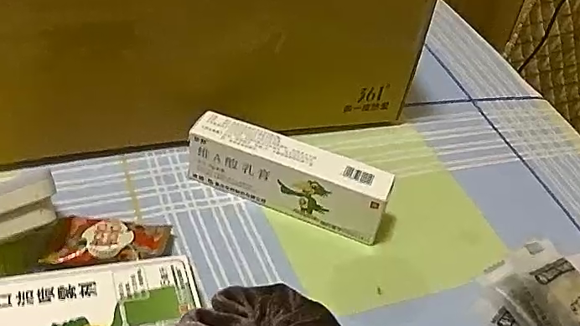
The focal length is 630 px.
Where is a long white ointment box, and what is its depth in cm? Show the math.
Position in the image: (290, 176)
Endpoints: (190, 139), (385, 211)
Apparent size = √((385 − 190)² + (211 − 139)²) = 208 px
True size ≈ 12.3 cm
Distance = focal length × true size / apparent size = 630 × 12.3 / 208 = 37.3 cm
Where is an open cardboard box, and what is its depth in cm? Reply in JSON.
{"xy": [168, 21], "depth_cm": 33.5}
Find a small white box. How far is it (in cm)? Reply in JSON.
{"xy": [1, 214], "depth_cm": 29.9}
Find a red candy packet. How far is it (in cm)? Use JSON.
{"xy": [106, 240], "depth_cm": 33.0}
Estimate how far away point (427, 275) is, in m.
0.363
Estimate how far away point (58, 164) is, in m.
0.391
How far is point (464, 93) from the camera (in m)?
0.505
